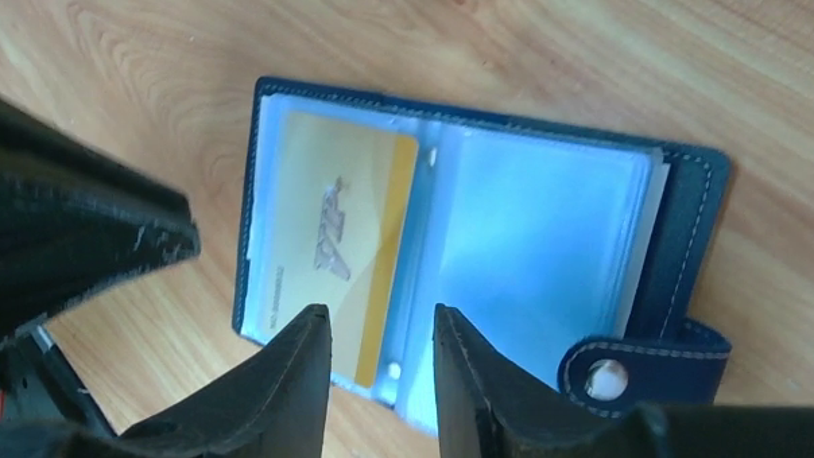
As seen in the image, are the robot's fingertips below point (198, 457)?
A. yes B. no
B
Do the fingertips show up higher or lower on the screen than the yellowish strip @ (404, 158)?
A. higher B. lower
B
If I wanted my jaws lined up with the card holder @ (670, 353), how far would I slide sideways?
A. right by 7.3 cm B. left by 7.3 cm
A
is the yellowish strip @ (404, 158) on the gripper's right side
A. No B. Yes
B
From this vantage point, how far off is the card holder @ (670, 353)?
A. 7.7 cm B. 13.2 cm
B
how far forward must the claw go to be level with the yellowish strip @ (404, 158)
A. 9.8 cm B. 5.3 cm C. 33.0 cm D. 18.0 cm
B
